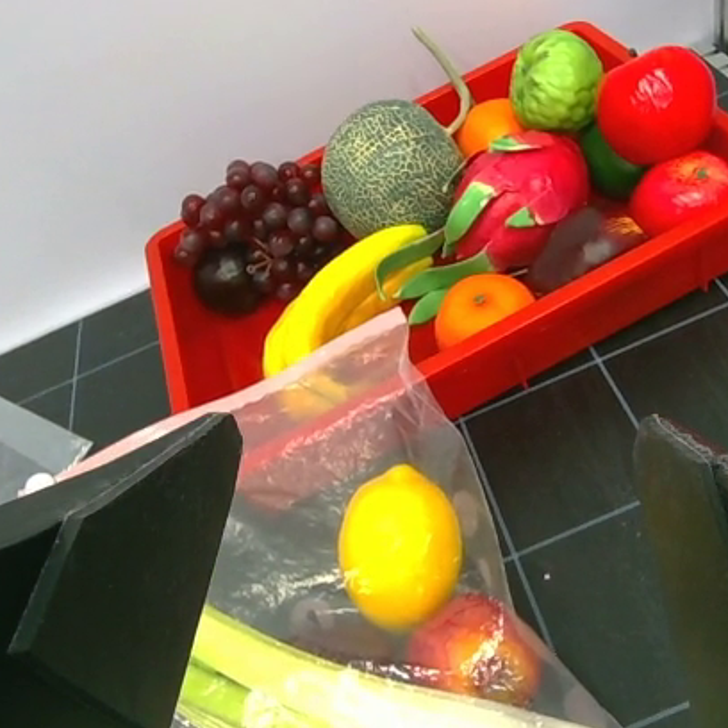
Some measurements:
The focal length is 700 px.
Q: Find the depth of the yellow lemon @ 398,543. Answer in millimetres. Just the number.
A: 348
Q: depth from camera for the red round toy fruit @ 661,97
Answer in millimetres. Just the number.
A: 455
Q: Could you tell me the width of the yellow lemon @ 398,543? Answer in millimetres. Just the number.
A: 64
